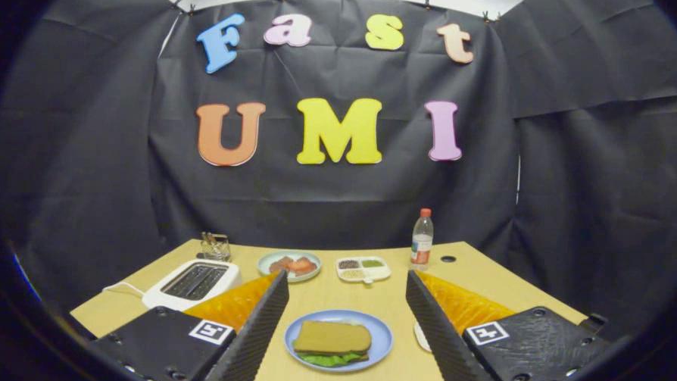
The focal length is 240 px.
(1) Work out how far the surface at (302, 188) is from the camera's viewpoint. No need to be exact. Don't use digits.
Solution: Thirty-nine inches
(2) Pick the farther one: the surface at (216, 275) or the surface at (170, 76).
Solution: The surface at (170, 76)
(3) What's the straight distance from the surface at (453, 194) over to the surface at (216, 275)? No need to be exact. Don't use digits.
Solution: Thirty-nine inches
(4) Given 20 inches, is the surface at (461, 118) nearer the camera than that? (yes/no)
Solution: No
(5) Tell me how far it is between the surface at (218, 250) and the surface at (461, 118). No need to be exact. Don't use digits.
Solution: Forty-five inches
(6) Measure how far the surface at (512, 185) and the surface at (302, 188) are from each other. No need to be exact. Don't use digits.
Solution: Thirty-nine inches
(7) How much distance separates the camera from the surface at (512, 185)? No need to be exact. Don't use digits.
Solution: Thirty-nine inches
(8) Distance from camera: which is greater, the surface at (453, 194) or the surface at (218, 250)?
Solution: The surface at (453, 194)
